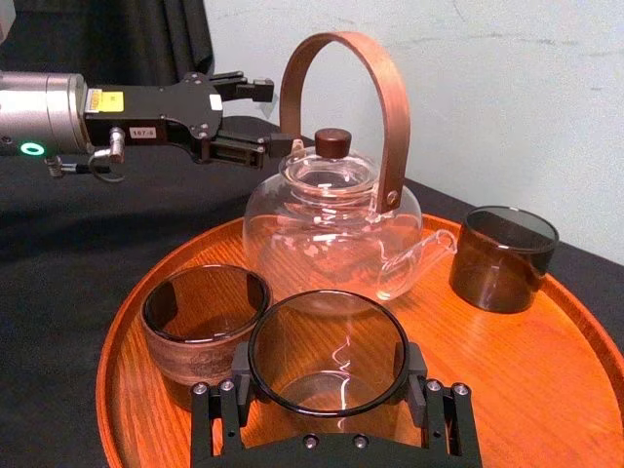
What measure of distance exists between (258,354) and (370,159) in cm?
17.7

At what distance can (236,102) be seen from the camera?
0.891 meters

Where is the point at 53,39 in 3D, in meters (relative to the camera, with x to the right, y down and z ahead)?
(-0.499, -0.384, 0.728)

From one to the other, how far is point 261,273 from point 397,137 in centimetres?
13.4

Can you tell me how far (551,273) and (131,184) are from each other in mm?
501

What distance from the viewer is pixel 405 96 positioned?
225mm

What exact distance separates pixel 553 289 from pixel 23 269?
45.5cm

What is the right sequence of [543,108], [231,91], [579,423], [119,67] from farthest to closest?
[119,67] → [543,108] → [231,91] → [579,423]

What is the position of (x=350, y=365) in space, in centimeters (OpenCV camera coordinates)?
(1.9, 6.5, 20.0)

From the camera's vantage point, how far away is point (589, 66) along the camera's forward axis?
34.2 cm

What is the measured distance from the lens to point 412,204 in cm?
28.8

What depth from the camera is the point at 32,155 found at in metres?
0.274

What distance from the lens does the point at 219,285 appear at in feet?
0.807

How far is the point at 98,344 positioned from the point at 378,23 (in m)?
0.495

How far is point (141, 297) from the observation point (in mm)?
291

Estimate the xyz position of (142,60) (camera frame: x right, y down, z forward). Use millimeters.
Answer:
(-390, -408, 867)

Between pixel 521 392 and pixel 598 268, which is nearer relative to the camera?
pixel 521 392

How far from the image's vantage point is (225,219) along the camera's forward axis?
1.400 ft

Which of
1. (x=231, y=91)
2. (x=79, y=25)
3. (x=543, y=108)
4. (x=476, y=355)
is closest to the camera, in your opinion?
(x=476, y=355)

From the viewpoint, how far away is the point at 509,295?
0.932 feet

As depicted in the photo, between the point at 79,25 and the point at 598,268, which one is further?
the point at 79,25

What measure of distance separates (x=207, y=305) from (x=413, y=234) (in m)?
0.151

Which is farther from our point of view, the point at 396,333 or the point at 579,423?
the point at 579,423
